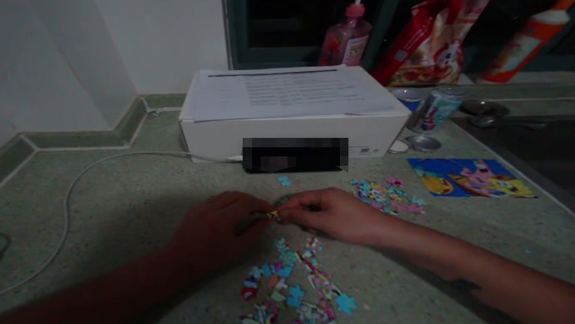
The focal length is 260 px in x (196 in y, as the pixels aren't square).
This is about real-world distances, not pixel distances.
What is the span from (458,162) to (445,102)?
0.143 m

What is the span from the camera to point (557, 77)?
2.475 feet

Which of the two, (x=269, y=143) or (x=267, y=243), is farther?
(x=269, y=143)

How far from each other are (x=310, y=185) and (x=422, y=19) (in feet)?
1.618

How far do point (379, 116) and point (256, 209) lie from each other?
255mm

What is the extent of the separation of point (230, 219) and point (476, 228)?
0.331m

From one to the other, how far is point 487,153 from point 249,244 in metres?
0.480

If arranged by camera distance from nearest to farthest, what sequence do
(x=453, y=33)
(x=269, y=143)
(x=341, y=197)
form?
(x=341, y=197), (x=269, y=143), (x=453, y=33)

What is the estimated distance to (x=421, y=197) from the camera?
43.6 cm

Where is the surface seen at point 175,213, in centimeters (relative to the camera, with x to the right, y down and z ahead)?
(-16.4, 9.9, 37.2)

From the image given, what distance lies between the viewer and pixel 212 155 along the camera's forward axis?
1.377ft

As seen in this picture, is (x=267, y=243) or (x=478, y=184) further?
(x=478, y=184)

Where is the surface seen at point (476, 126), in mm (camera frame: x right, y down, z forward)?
(387, -101, 607)

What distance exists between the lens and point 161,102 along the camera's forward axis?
589 mm

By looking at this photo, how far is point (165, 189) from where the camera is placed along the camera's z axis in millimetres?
403

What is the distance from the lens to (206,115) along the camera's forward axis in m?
0.372

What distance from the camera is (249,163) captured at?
42.5cm

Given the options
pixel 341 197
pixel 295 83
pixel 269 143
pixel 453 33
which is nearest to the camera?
pixel 341 197

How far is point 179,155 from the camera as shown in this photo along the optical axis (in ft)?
1.528

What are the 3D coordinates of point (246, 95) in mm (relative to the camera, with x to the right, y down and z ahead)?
(-70, -147, 424)

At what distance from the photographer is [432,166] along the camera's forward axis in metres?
0.496

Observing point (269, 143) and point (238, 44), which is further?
point (238, 44)

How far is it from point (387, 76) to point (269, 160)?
1.278 feet
